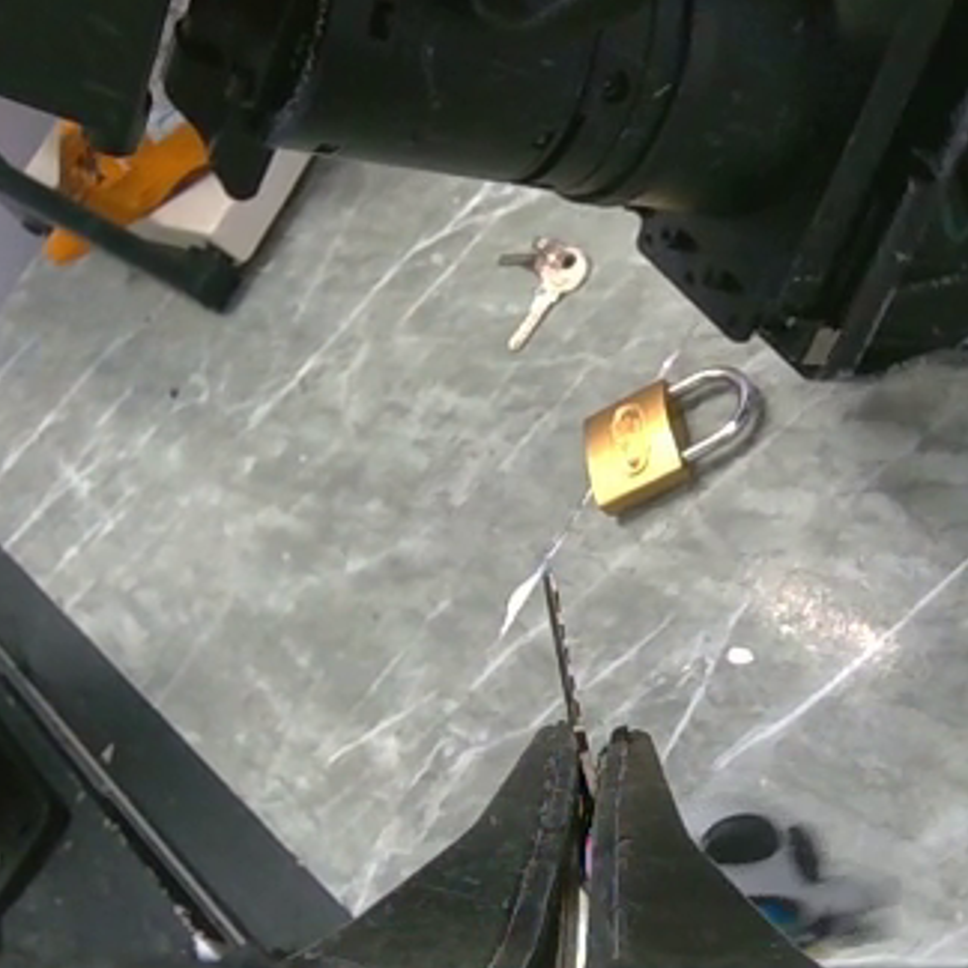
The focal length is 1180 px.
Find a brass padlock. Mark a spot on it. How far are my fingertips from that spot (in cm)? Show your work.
Where the fingertips would meet: at (595, 752), depth: about 14.9 cm
Brass padlock: at (631, 440), depth: about 37.1 cm
Ahead = object depth - fingertip depth = 37.1 - 14.9 = 22.2 cm
Right of the fingertips: about 0.3 cm
Down from the fingertips: about -7.1 cm
Straight-line distance = sqrt(ahead^2 + right^2 + down^2) = sqrt(22.2^2 + 0.3^2 + (-7.1)^2) = 23.3 cm
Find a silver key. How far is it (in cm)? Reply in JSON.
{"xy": [560, 267], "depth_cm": 43.6}
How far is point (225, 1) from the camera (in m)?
0.188
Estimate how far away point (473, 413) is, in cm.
43.5
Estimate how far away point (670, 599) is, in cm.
35.5
